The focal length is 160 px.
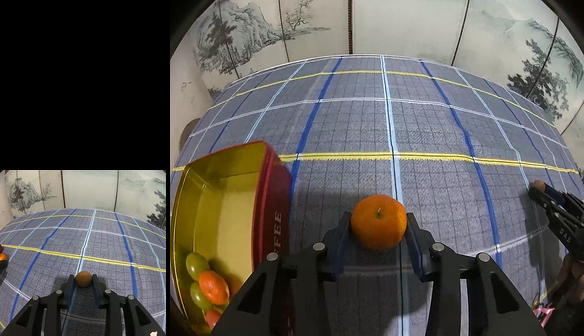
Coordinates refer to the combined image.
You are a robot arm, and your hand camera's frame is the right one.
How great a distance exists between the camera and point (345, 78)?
0.823ft

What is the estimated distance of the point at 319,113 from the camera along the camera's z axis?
0.643 ft

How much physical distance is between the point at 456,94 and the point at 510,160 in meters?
0.159

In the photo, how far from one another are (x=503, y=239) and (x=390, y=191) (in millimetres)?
137

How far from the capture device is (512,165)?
0.562 feet

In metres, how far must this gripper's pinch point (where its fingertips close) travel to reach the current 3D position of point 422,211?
0.041

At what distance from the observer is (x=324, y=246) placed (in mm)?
73

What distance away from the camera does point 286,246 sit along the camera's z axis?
4.30 inches

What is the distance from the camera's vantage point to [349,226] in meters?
0.101

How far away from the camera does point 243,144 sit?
0.343ft

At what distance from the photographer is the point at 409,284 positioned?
10.4cm

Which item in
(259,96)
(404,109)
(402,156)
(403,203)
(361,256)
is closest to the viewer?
(361,256)

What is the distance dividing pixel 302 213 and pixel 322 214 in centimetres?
2.0

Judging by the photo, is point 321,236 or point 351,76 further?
point 351,76

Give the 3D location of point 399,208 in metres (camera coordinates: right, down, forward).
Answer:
(0.014, 0.022, 0.101)

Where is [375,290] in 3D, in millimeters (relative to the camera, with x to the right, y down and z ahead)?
(-1, 90, 101)

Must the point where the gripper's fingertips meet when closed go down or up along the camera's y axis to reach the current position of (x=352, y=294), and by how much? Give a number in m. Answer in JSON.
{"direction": "down", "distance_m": 0.059}

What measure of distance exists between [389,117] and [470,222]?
157 mm

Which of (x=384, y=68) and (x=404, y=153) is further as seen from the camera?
(x=384, y=68)

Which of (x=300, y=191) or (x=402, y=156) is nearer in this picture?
(x=300, y=191)

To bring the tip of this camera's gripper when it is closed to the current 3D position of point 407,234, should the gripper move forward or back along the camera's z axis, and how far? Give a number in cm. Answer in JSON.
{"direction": "back", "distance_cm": 3.4}

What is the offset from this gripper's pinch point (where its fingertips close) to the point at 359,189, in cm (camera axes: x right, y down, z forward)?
(-1.6, -2.2, 1.4)

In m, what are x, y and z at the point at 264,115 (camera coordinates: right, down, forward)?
(-0.186, -0.098, 0.199)

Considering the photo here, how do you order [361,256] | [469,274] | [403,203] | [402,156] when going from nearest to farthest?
1. [469,274]
2. [361,256]
3. [403,203]
4. [402,156]

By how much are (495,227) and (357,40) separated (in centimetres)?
78.8

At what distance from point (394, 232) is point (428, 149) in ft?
0.367

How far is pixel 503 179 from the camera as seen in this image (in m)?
0.158
